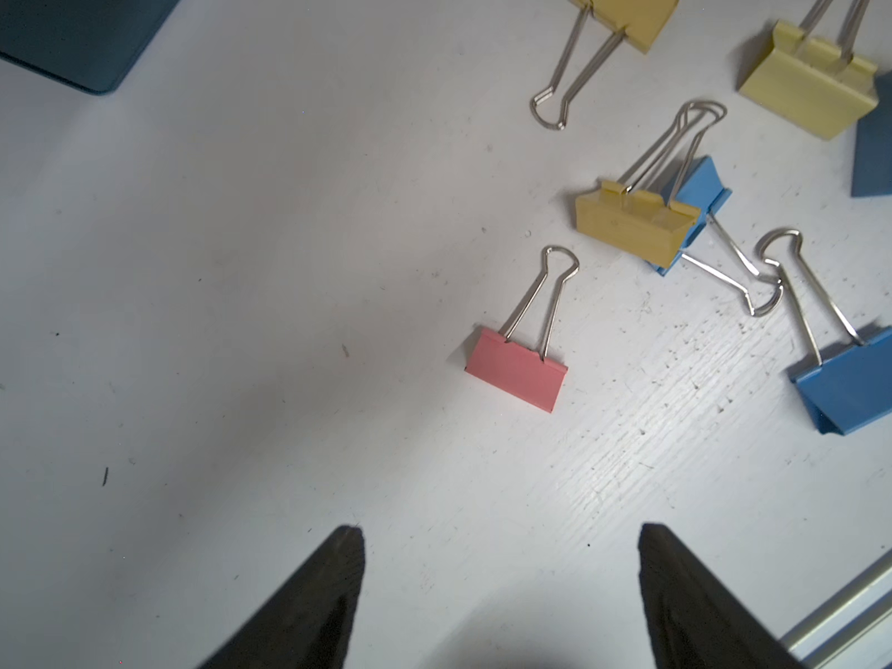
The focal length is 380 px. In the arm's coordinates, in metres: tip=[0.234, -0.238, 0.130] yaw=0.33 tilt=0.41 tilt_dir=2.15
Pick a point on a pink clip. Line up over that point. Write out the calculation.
Pink clip: pixel (502, 363)
Where the gripper would land: (524, 403)
Gap right in the image ≈ -0.011 m
Gap up in the image ≈ 0.024 m
Image right, in the arm's axes = (cos(yaw), sin(yaw)) = (cos(0.33), sin(0.33)) = (0.946, 0.324)
Image up, in the arm's axes = (-sin(yaw), cos(yaw)) = (-0.324, 0.946)
Move = gap right × image right + gap up × image up = -0.011 × (0.946, 0.324) + 0.024 × (-0.324, 0.946) = (-0.018, 0.019) m
New position = tip + move = (0.234, -0.238) + (-0.018, 0.019) = (0.216, -0.219) m
Distance to move = √((-0.018)² + 0.019²) = 0.026 m
Lined up already (within 0.02 m)? 0.026 ≥ 0.02, so no
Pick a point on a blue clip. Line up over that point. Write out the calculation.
Blue clip: pixel (855, 386)
Where the gripper would land: (524, 403)
Gap right in the image ≈ 0.161 m
Gap up in the image ≈ 0.016 m
Image right, in the arm's axes = (cos(yaw), sin(yaw)) = (cos(0.33), sin(0.33)) = (0.946, 0.324)
Image up, in the arm's axes = (-sin(yaw), cos(yaw)) = (-0.324, 0.946)
Move = gap right × image right + gap up × image up = 0.161 × (0.946, 0.324) + 0.016 × (-0.324, 0.946) = (0.147, 0.067) m
New position = tip + move = (0.234, -0.238) + (0.147, 0.067) = (0.381, -0.171) m
Distance to move = √(0.147² + 0.067²) = 0.162 m
Lined up already (within 0.02 m)? 0.162 ≥ 0.02, so no
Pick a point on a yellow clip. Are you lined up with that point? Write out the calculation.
Yellow clip: pixel (810, 82)
Where the gripper would land: (524, 403)
Gap right in the image ≈ 0.131 m
Gap up in the image ≈ 0.148 m
Image right, in the arm's axes = (cos(yaw), sin(yaw)) = (cos(0.33), sin(0.33)) = (0.946, 0.324)
Image up, in the arm's axes = (-sin(yaw), cos(yaw)) = (-0.324, 0.946)
Move = gap right × image right + gap up × image up = 0.131 × (0.946, 0.324) + 0.148 × (-0.324, 0.946) = (0.076, 0.182) m
New position = tip + move = (0.234, -0.238) + (0.076, 0.182) = (0.310, -0.056) m
Distance to move = √(0.076² + 0.182²) = 0.197 m
Lined up (within 0.02 m)? 0.197 ≥ 0.02, so no
